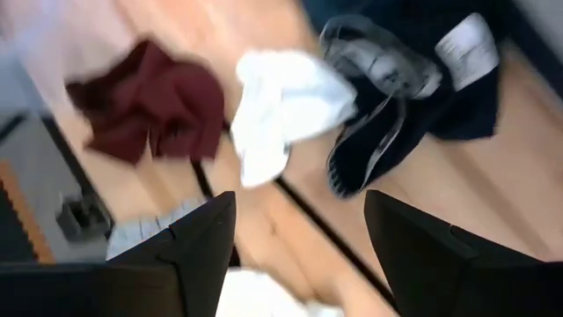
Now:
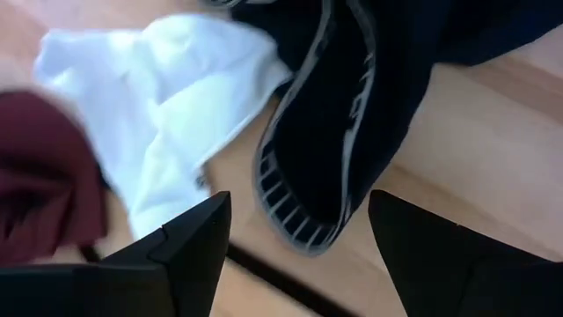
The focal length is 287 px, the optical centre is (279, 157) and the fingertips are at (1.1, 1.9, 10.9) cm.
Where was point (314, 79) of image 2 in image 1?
[366, 127]
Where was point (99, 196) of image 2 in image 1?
[219, 138]
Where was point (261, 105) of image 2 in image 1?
[335, 124]
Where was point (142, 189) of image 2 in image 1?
[251, 144]
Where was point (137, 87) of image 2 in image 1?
[268, 86]
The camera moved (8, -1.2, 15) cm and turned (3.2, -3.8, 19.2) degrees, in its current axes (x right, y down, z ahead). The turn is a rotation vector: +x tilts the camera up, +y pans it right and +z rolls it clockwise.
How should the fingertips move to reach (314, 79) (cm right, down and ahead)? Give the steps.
Match in image 1: (366, 127)
Lens distortion: small
Without the rotation = (366, 127) rotated by (-3.2, 3.8, -19.2) degrees = (374, 112)
Shift in x = 374 − 314 = 60 px
Pixels from centre = 374 − 279 = 95 px
Depth = (focal length × move right − pixels from centre × move ahead) ÷ shift = (287 × 8 − 95 × 15) ÷ 60 = (2296 − 1425) ÷ 60 = 871 ÷ 60 = 14.5 cm
Right of the camera = (x − centre x) × depth ÷ focal length = (314 − 279) × 14.5 ÷ 287 = 1.8 cm
Down from the camera = (y − centre y) × depth ÷ focal length = (79 − 157) × 14.5 ÷ 287 = -3.9 cm
Offset = (right, down, depth) − fingertips = (1.8, -3.9, 14.5) − (1.1, 1.9, 10.9) = (0.7, -5.8, 3.6) cm
Between the fingers? no
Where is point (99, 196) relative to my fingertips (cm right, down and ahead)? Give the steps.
Match in image 1: (219, 138)
Lens distortion: small
Without the rotation = (219, 138) rotated by (-3.2, 3.8, -19.2) degrees = (238, 171)
Shift in x = 238 − 99 = 139 px
Pixels from centre = 238 − 279 = -41 px
Depth = (focal length × move right − pixels from centre × move ahead) ÷ shift = (287 × 8 − (-41) × 15) ÷ 139 = (2296 − (-615)) ÷ 139 = 2911 ÷ 139 = 20.9 cm
Right of the camera = (x − centre x) × depth ÷ focal length = (99 − 279) × 20.9 ÷ 287 = -13.1 cm
Down from the camera = (y − centre y) × depth ÷ focal length = (196 − 157) × 20.9 ÷ 287 = 2.8 cm
Offset = (right, down, depth) − fingertips = (-13.1, 2.8, 20.9) − (1.1, 1.9, 10.9) = (-14.2, 0.9, 10.0) cm
Between the fingers? no
